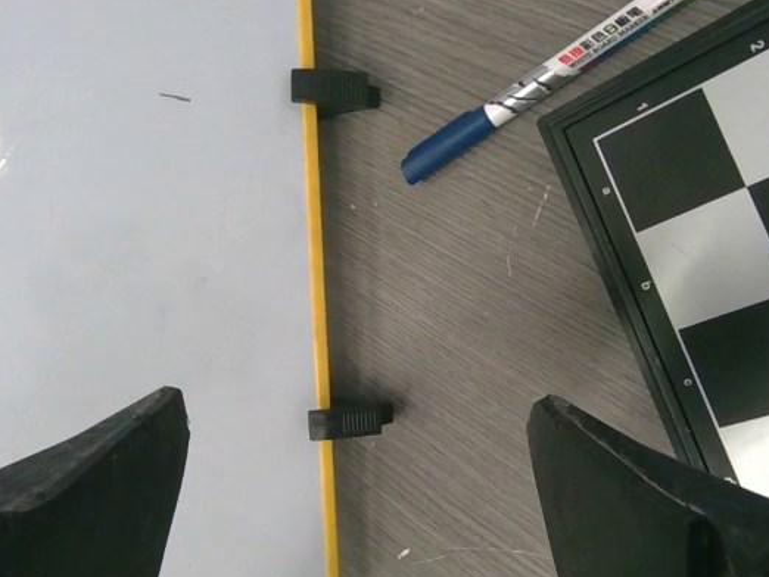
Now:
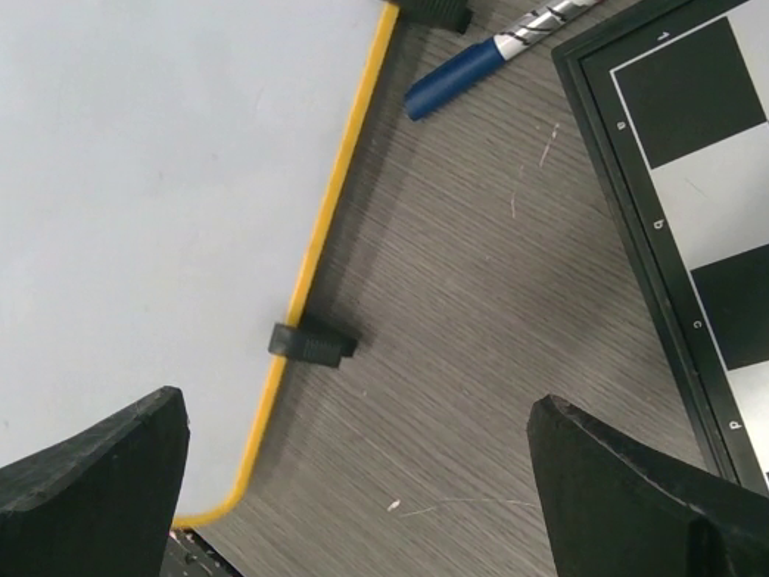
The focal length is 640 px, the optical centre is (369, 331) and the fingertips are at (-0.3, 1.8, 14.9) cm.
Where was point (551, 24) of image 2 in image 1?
[537, 93]
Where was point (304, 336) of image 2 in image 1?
[339, 412]
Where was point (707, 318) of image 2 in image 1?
[697, 376]
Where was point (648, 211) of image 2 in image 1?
[636, 272]
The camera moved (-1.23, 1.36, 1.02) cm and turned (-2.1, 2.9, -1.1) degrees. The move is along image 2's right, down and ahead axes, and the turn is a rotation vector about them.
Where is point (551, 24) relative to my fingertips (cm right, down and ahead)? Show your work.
In image 1: (537, 93)
Lens distortion: small
With the camera's turn undone = (537, 93) rotated by (2.1, -2.9, 1.1) degrees = (510, 72)
Parallax in y = 72 - 24 = 48 px
Pixels from centre = 72 - 331 = -259 px
Depth = (focal length · move down - pixels from centre · move ahead) / parallax = (640 · 1.36 - (-259) · 1.02) / 48 = (870.4 - (-264.18)) / 48 = 1134.58 / 48 = 23.6 cm
Right of the camera ≈ 6.8 cm
Down from the camera ≈ -11.4 cm
From the fingertips = (right, down, depth) - fingertips = (6.8, -11.4, 23.6) - (-0.3, 1.8, 14.9) = (7.1, -13.2, 8.7) cm
Would the fingertips close on that exact spot? no
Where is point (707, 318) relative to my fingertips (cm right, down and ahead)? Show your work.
In image 1: (697, 376)
Lens distortion: small
With the camera's turn undone = (697, 376) rotated by (2.1, -2.9, 1.1) degrees = (656, 357)
Parallax in x = 656 - 707 = -51 px
Pixels from centre = 656 - 369 = 287 px
Depth = (focal length · move right - pixels from centre · move ahead) / parallax = (640 · (-1.23) - 287 · 1.02) / (-51) = (-787.2 - 292.74) / (-51) = -1079.94 / (-51) = 21.2 cm
Right of the camera = (x - centre x) · depth / focal length = (707 - 369) · 21.2 / 640 = 11.2 cm
Down from the camera = (y - centre y) · depth / focal length = (318 - 331) · 21.2 / 640 = -0.4 cm
From the fingertips = (right, down, depth) - fingertips = (11.2, -0.4, 21.2) - (-0.3, 1.8, 14.9) = (11.5, -2.2, 6.3) cm
Would the fingertips close on that exact spot? no
